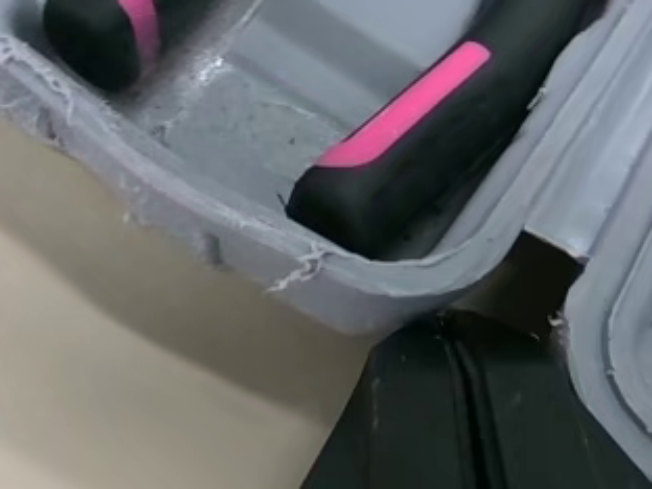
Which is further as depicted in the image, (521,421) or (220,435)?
(220,435)

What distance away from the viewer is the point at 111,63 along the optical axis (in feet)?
0.307

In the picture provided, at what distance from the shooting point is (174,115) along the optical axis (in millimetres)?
105

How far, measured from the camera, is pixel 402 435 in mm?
69

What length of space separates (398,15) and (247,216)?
46 mm

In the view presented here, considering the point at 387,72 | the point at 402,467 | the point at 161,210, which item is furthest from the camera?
the point at 387,72

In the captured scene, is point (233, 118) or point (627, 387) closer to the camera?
point (627, 387)

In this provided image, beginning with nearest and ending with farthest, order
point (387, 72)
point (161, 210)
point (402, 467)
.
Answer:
1. point (402, 467)
2. point (161, 210)
3. point (387, 72)

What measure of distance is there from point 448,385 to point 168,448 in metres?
0.035

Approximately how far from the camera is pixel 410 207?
91 mm

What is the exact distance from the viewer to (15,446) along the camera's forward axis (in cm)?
9.0

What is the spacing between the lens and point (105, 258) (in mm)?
101

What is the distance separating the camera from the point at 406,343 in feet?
0.268

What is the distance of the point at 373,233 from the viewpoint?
8.8cm

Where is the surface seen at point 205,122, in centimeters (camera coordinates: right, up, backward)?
(-1.5, 1.5, -10.6)

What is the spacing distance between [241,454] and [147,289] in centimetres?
2.3

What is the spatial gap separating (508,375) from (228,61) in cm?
5.8

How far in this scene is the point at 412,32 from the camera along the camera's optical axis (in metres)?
0.111

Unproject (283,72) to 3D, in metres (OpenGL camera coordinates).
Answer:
(-0.006, 0.023, -0.110)

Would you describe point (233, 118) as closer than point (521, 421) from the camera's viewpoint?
No

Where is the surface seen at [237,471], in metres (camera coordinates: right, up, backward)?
(-0.010, -0.025, -0.091)

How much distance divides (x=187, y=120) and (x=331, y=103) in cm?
1.9
